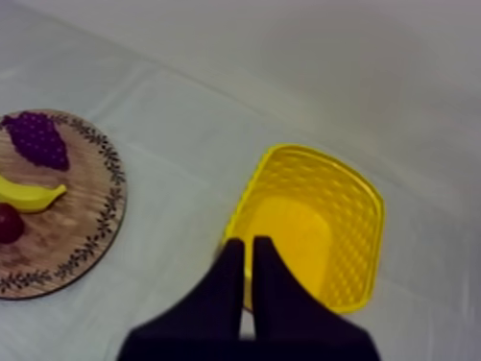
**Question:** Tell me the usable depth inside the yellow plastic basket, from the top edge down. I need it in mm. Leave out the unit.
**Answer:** 102

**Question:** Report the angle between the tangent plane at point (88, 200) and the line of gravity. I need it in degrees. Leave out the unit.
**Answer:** 76

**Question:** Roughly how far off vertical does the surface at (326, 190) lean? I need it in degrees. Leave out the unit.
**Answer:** 7

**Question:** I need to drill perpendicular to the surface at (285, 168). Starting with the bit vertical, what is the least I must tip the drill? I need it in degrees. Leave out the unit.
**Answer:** 84

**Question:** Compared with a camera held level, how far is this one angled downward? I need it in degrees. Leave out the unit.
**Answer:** 52

